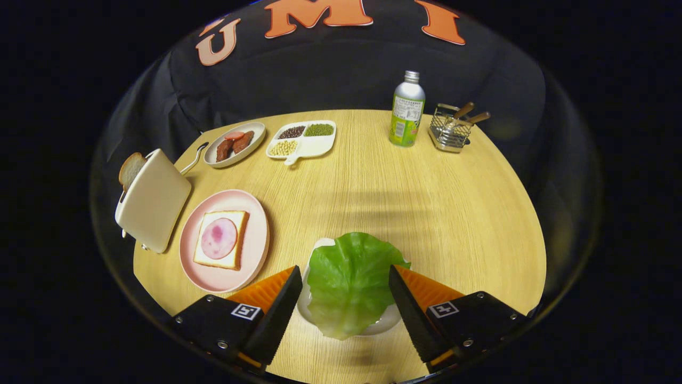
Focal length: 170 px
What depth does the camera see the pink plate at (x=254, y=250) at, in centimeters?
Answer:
22.8 centimeters
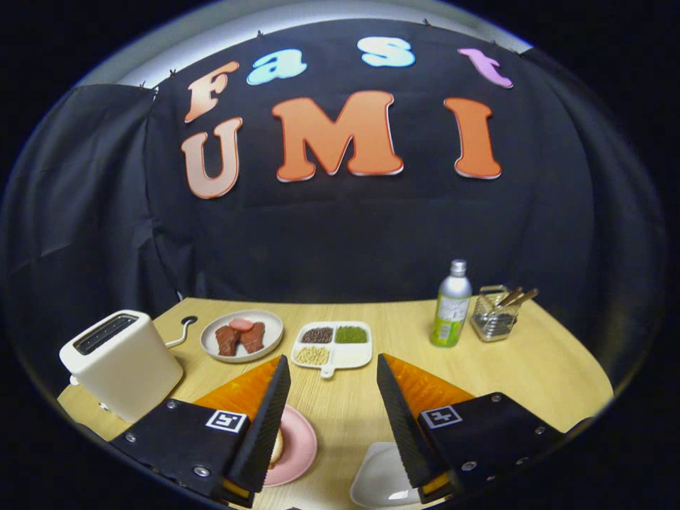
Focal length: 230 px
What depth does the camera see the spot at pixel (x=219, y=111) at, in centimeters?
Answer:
61.5 centimeters
